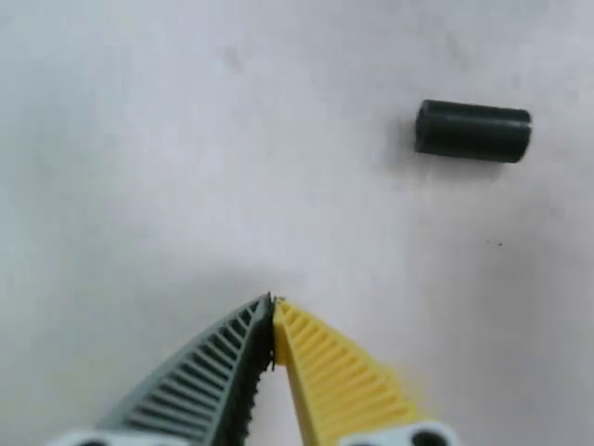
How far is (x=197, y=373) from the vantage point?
93mm

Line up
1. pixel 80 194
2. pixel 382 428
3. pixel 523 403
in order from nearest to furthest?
1. pixel 382 428
2. pixel 523 403
3. pixel 80 194

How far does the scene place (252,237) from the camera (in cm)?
14.8

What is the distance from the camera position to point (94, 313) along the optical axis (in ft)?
0.478

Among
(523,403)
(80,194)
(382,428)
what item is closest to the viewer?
(382,428)

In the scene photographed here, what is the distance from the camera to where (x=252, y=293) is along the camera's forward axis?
0.144 meters

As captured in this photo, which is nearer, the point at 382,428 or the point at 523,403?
the point at 382,428

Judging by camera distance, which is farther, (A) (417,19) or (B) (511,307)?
(A) (417,19)

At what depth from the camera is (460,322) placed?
0.452ft

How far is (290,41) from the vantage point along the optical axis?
16.2cm

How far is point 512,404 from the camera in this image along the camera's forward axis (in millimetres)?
131

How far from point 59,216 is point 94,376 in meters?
0.059

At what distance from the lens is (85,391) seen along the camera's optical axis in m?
0.140

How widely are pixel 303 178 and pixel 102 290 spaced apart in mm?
81

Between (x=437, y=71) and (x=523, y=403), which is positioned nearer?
(x=523, y=403)

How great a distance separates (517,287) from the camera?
0.455 ft

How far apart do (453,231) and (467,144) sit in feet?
0.097

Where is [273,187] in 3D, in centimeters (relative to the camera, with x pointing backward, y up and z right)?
(-15.1, 1.3, -0.9)

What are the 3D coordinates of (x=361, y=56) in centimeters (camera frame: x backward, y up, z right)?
(-15.9, 6.3, 2.4)

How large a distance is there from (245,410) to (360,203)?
0.080m

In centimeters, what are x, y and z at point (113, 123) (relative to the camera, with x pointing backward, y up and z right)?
(-16.0, 3.8, -7.0)

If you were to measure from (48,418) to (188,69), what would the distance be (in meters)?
0.133

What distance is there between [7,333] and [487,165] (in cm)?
17.8
